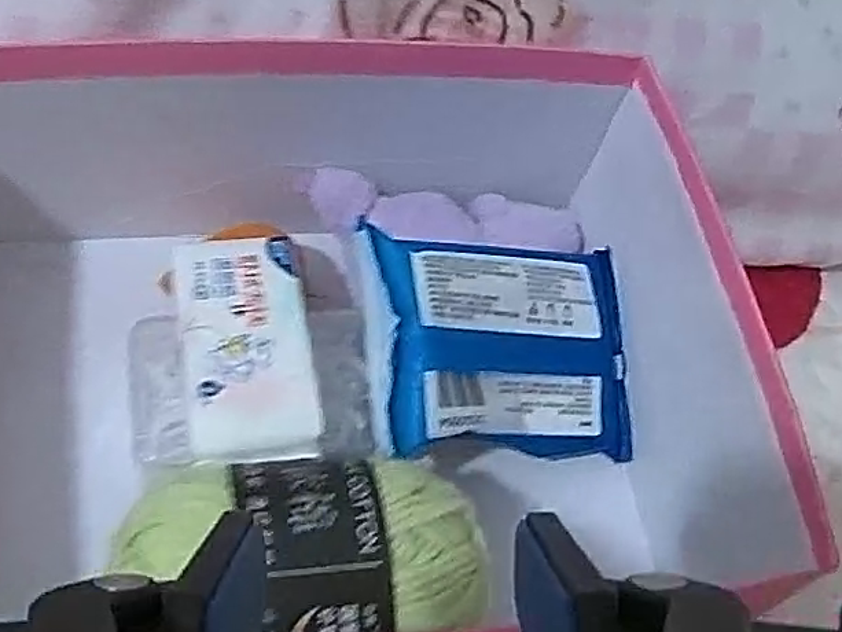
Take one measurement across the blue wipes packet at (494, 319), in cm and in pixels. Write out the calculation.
Real size ~ 7.0 cm
Edge pixels: (491, 447), (497, 248)
Size in pixels = sqrt((497 - 491)**2 + (447 - 248)**2) = 199 px
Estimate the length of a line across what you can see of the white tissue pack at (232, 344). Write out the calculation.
Real size ~ 4.2 cm
Edge pixels: (180, 351), (309, 336)
Size in pixels = sqrt((309 - 180)**2 + (351 - 336)**2) = 130 px
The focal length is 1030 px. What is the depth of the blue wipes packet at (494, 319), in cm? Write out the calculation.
Depth = focal length * real size / size in pixels = 1030 * 7.0 / 199 = 36.2 cm
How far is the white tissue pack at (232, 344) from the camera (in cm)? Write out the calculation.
Depth = focal length * real size / size in pixels = 1030 * 4.2 / 130 = 33.3 cm
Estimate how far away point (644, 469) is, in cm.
37.8
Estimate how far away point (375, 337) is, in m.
0.345
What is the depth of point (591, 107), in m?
0.386
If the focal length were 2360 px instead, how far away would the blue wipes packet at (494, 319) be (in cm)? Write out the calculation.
Depth = focal length * real size / size in pixels = 2360 * 7.0 / 199 = 83.0 cm
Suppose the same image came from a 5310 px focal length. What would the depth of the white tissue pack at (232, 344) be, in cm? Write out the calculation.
Depth = focal length * real size / size in pixels = 5310 * 4.2 / 130 = 171.6 cm
